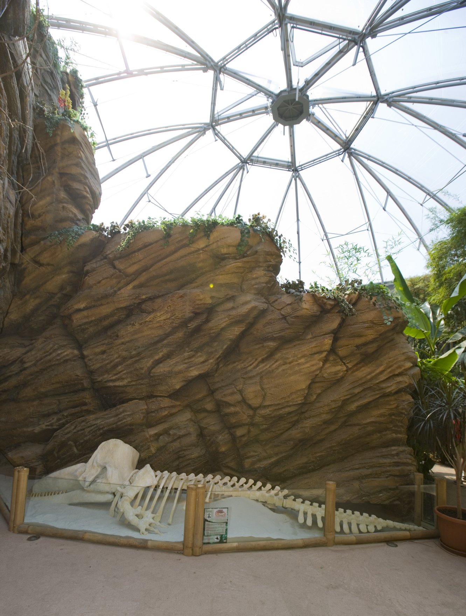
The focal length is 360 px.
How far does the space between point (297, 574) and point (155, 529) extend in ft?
7.99

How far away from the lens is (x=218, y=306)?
985 centimetres

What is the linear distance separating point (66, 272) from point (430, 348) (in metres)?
12.6

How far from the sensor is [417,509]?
283 inches

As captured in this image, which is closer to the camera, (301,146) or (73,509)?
(73,509)

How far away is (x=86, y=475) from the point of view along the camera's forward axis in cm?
754

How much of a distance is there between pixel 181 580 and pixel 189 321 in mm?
5875

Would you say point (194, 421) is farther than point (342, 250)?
No

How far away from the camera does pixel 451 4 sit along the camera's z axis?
993cm

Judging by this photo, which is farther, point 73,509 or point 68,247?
point 68,247

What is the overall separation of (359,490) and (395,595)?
146 inches

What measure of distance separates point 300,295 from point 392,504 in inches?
211

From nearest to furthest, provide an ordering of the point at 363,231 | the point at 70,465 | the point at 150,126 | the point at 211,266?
the point at 70,465 → the point at 211,266 → the point at 150,126 → the point at 363,231

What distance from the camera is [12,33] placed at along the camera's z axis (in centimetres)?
746

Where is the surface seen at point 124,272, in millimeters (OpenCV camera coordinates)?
(-3208, -1057, 10578)

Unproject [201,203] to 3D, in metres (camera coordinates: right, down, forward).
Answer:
(-1.46, -4.90, 16.88)

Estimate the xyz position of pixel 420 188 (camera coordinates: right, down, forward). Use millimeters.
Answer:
(7797, -4977, 14945)

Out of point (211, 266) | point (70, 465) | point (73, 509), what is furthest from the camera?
point (211, 266)

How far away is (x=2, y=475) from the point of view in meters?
8.87

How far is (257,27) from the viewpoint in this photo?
1146 centimetres

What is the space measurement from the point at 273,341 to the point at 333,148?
1019cm

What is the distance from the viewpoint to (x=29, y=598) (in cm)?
440

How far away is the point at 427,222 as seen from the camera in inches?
618
